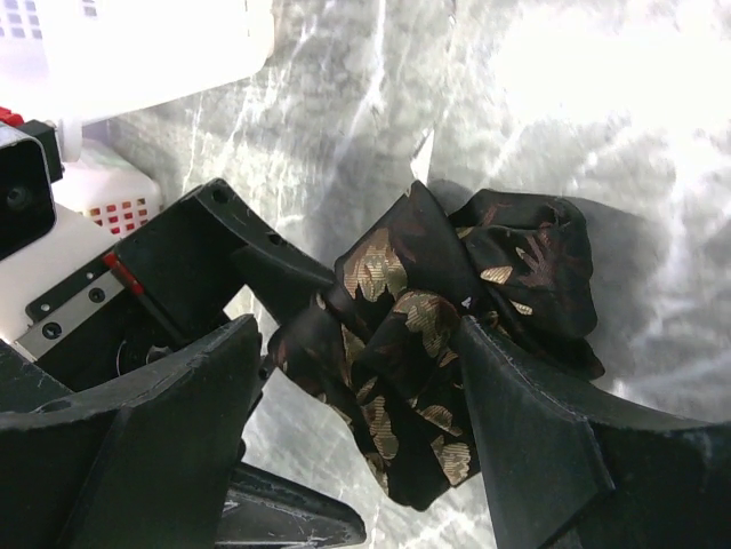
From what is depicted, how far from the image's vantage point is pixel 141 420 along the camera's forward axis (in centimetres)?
7.5

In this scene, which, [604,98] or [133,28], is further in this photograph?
[133,28]

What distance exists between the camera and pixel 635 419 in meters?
0.067

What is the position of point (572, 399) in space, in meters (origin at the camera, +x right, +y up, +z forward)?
(0.036, -0.023, 0.081)

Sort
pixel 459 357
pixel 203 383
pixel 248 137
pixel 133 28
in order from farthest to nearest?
pixel 248 137 > pixel 133 28 > pixel 459 357 > pixel 203 383

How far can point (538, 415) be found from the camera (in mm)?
79

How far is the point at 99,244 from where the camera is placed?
7.19 inches

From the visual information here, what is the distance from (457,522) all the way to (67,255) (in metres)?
0.208

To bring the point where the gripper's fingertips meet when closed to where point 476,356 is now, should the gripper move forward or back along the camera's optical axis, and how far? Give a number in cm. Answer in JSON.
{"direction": "back", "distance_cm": 2.3}

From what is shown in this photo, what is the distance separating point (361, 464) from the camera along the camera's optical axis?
270 mm

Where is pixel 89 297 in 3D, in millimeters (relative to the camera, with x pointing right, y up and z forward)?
(-109, -10, 170)

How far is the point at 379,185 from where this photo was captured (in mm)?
199

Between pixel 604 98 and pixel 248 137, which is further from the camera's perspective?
pixel 248 137

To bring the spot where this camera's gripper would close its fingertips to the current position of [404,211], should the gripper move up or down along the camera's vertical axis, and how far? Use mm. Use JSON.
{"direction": "up", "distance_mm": 40}

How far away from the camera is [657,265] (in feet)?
0.403

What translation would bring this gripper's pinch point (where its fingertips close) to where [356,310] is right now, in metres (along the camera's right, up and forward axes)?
(-0.001, 0.005, 0.009)

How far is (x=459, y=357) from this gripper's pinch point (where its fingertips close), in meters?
0.034

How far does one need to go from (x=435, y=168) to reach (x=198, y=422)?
0.399ft

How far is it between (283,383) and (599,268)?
0.248 meters

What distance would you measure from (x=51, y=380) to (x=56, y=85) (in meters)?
0.101

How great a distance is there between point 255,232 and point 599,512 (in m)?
0.179

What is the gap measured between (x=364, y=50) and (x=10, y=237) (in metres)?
0.151

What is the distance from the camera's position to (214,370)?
0.353ft

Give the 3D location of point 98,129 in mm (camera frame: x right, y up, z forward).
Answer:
(-329, 169, 530)

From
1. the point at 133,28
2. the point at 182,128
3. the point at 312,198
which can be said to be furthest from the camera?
the point at 182,128

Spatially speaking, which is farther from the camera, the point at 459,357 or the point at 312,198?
the point at 312,198

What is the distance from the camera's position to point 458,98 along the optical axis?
6.20 inches
